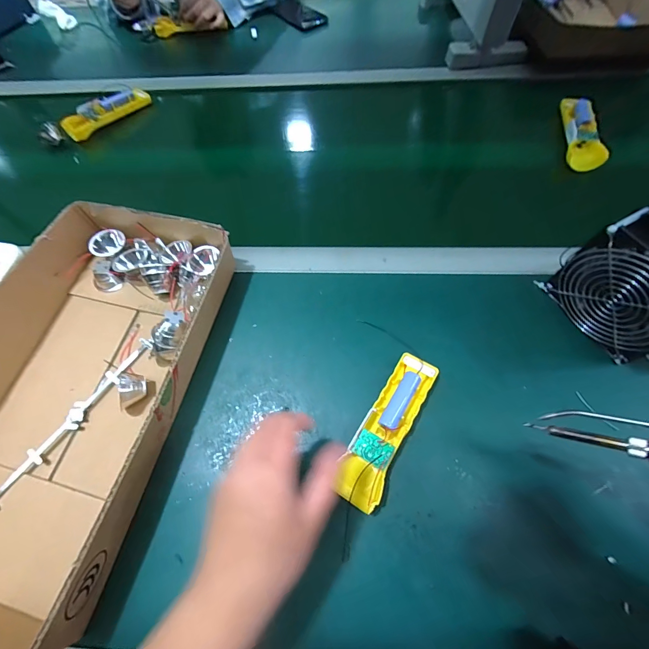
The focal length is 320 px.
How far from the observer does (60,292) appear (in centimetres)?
41.9

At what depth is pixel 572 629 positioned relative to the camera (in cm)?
26.6

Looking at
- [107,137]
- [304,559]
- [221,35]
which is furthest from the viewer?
[221,35]

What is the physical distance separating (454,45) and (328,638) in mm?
898

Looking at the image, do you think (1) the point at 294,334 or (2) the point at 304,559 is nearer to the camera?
(2) the point at 304,559

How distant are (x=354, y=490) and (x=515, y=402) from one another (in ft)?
0.676

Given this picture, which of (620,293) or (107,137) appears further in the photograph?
(107,137)

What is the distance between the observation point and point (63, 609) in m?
0.251

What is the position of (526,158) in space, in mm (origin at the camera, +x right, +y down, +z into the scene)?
(439, -360, 701)

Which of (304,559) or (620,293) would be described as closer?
(304,559)

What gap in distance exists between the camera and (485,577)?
0.291 m

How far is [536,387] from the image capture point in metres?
0.363

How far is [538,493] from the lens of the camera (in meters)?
0.322

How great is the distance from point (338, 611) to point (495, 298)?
374 mm

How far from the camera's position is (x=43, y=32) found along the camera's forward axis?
0.831m

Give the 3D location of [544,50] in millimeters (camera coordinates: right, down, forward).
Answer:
(399, -496, 586)

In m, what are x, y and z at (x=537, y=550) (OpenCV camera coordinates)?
(0.197, 0.209, 0.299)

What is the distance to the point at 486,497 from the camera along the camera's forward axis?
0.324 meters

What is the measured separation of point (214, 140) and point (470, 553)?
3.951 feet

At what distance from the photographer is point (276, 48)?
75.5 cm

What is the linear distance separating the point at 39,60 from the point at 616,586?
1466mm

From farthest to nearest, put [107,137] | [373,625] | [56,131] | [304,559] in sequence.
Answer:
[107,137] → [56,131] → [373,625] → [304,559]

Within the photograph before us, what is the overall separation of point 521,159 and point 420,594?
0.822m
